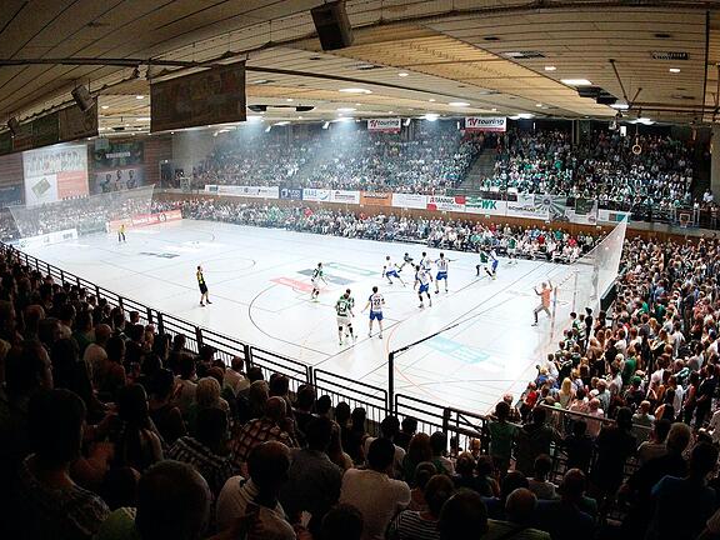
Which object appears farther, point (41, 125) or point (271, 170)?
point (271, 170)

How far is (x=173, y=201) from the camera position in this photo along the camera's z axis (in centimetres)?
5177

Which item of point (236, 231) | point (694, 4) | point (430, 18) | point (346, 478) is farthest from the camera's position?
point (236, 231)

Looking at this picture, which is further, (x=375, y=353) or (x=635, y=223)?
(x=635, y=223)

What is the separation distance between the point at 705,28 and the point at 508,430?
5.41m

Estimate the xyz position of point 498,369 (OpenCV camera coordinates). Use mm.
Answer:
(3382, 2431, 14889)

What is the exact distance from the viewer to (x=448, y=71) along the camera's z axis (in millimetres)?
13526

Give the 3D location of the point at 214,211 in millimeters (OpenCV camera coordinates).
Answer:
(-11110, -4456, 48080)

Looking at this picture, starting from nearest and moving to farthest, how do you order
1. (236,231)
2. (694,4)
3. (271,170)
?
(694,4) < (236,231) < (271,170)

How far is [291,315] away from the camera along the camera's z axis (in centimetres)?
2039

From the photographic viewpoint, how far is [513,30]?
839 centimetres

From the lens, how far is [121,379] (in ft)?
17.0

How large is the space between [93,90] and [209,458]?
13599 mm

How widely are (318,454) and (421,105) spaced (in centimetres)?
2370

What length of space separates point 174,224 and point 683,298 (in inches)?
1479

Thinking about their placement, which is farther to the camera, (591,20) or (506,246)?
(506,246)

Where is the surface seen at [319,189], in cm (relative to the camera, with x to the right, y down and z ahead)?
(-275, -553, 4255)

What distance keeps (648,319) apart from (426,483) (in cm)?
1058

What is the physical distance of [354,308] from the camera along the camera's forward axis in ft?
68.9

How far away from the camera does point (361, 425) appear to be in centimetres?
562

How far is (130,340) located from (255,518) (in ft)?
20.6

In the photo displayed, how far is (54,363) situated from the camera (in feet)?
14.8

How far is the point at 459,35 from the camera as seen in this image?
9.02m
